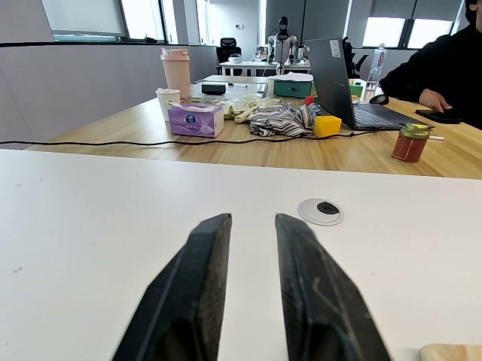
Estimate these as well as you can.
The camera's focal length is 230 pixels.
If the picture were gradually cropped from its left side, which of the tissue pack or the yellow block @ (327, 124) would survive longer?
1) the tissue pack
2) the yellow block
2) the yellow block

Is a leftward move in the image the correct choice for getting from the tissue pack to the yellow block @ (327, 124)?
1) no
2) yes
1) no

